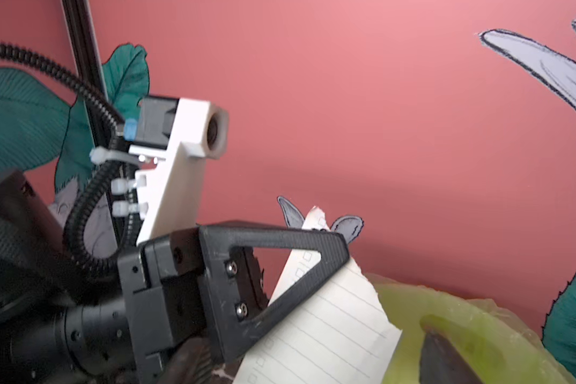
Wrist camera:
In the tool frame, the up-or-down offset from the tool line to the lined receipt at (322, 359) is 9.3 cm down.
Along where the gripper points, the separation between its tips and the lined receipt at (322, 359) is 6.1 cm.
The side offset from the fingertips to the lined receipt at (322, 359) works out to 0.6 cm right.
